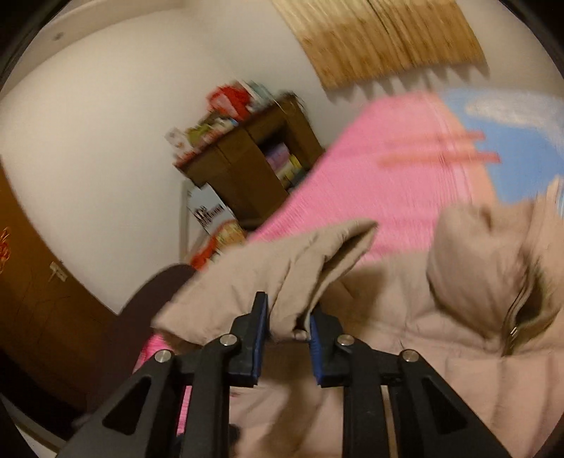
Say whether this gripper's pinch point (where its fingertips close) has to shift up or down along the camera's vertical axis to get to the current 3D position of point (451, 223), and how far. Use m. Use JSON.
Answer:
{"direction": "up", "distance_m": 0.049}

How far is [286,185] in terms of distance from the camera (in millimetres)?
1734

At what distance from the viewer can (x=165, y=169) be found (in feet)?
4.62

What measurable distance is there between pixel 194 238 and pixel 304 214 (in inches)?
58.04

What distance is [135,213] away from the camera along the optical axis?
1263 mm

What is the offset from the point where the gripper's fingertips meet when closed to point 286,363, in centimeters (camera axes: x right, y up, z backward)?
(0.1, -6.0, -2.5)

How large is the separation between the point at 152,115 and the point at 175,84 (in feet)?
1.33

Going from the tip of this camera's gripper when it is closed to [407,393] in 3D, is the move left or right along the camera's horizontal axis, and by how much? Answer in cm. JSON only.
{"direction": "right", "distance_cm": 3.8}

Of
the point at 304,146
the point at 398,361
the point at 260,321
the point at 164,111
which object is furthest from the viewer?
the point at 304,146

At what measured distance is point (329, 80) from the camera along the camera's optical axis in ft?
4.52

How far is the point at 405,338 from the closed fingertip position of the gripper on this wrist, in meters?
0.10

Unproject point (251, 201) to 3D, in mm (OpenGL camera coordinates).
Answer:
(-218, 265, -1406)

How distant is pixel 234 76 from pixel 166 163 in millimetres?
1260

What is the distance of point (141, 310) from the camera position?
42.7 centimetres

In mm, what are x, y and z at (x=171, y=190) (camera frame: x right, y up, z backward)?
(-862, 393, -1465)

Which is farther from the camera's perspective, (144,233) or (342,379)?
(144,233)

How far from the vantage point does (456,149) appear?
289 millimetres

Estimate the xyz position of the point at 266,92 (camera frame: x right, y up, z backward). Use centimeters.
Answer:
(-16.8, 143.2, -170.7)

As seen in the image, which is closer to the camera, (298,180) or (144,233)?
(144,233)

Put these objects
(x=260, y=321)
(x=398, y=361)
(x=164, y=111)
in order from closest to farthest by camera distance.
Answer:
(x=398, y=361)
(x=260, y=321)
(x=164, y=111)

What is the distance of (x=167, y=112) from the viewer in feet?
4.42

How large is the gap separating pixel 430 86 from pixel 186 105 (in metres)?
1.97

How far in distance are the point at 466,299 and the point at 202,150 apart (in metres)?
1.42

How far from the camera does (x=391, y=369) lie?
0.06 meters

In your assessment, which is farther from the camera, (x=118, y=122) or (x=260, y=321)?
(x=118, y=122)

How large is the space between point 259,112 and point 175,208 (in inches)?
38.06

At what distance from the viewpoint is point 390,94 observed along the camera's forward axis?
126.2 centimetres
